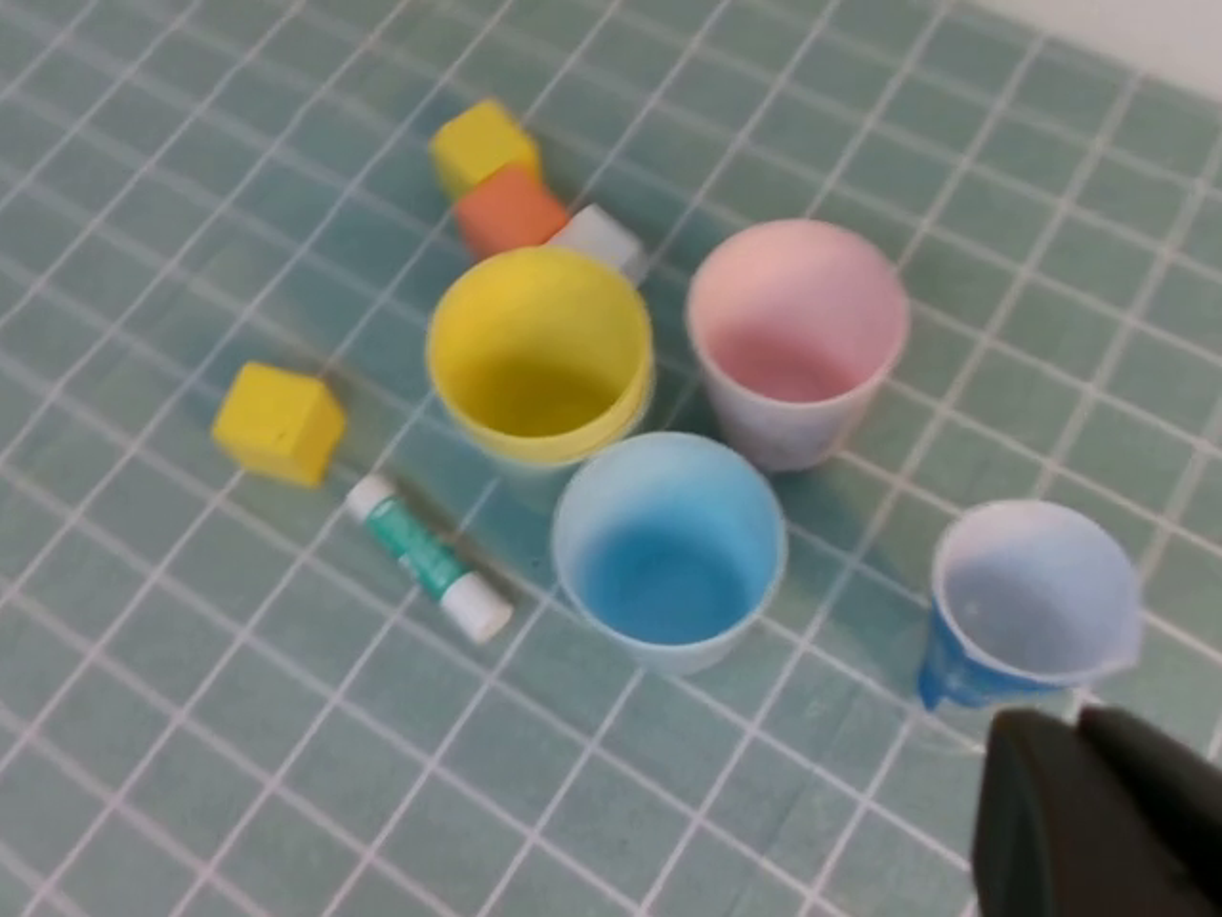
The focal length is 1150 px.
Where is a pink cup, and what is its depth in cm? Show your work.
Location: (795, 304)
Edges: (720, 421), (858, 237)
Size in the image = √((858 - 720)² + (421 - 237)²) = 230 px
True size ≈ 8.7 cm
Depth = focal length × true size / size in the image = 1150 × 8.7 / 230 = 43.5 cm
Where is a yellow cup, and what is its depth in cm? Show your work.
Location: (541, 342)
Edges: (539, 247), (539, 461)
Size in the image = 461 - 247 = 214 px
True size ≈ 7.7 cm
Depth = focal length × true size / size in the image = 1150 × 7.7 / 214 = 41.4 cm
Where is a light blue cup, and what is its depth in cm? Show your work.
Location: (1066, 612)
Edges: (1030, 501), (1030, 694)
Size in the image = 694 - 501 = 193 px
True size ≈ 6.3 cm
Depth = focal length × true size / size in the image = 1150 × 6.3 / 193 = 37.5 cm
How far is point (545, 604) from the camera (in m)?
0.472
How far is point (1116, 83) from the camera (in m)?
0.549
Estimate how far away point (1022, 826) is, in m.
0.098
